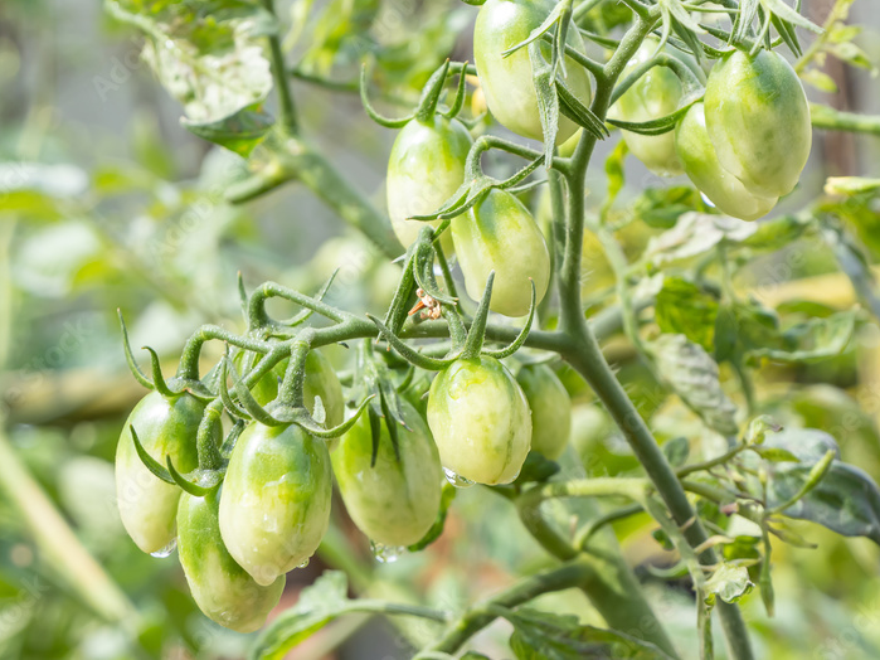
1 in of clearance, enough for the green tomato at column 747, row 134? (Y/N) N
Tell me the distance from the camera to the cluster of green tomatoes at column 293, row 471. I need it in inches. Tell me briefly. Close to 15.4 in.
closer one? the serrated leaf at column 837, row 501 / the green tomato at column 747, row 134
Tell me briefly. The green tomato is in front.
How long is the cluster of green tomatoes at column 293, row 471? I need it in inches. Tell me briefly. Best guess, 4.9 in.
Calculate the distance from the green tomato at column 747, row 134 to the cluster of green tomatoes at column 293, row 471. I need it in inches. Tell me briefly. Straight line: 5.8 in.
